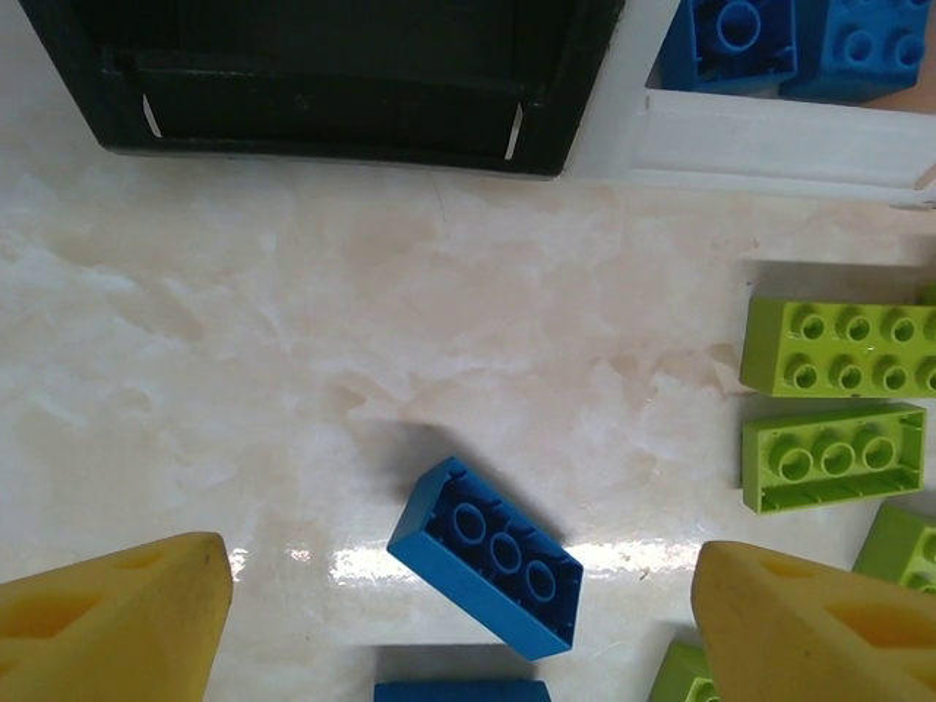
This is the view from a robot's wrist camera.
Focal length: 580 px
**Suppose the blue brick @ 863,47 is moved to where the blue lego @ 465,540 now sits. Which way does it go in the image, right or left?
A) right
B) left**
B

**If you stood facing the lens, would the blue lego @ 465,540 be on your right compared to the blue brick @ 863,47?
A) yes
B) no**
A

